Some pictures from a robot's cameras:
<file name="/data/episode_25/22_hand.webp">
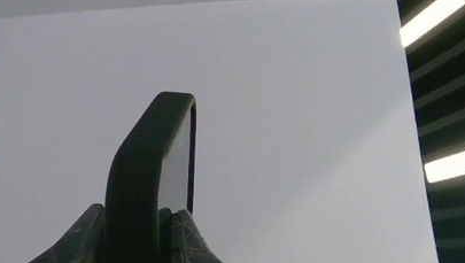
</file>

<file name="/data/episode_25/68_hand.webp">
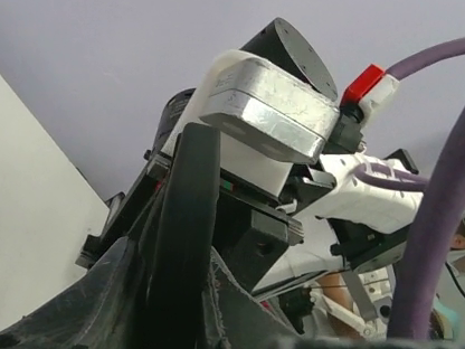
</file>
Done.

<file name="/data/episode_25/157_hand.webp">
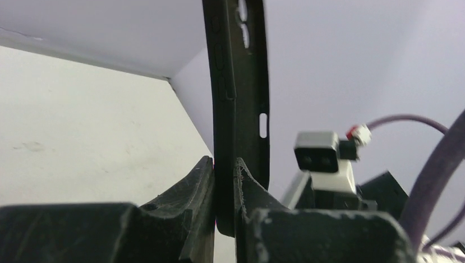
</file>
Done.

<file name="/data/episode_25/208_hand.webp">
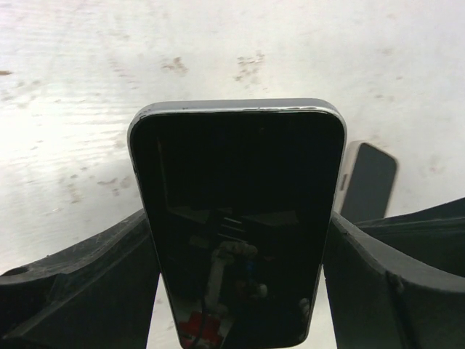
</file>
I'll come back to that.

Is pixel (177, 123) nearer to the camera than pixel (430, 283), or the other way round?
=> pixel (430, 283)
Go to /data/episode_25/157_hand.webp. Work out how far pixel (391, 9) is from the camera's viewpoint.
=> 680 mm
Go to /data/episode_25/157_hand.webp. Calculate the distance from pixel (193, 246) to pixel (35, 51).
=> 588 mm
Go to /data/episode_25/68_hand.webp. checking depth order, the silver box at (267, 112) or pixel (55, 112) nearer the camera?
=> the silver box at (267, 112)
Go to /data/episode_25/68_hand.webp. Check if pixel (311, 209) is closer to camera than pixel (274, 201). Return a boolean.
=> false
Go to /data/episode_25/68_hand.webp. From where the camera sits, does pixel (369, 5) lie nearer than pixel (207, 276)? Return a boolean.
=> false
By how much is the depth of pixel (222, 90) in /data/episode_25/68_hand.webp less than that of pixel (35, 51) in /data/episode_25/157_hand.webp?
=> 289 mm
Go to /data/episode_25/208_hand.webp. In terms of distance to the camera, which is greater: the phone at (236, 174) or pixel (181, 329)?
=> pixel (181, 329)
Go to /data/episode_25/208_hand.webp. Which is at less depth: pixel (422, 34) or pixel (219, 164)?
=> pixel (219, 164)
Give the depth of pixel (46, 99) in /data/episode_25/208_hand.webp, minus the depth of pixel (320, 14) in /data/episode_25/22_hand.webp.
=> -759 mm
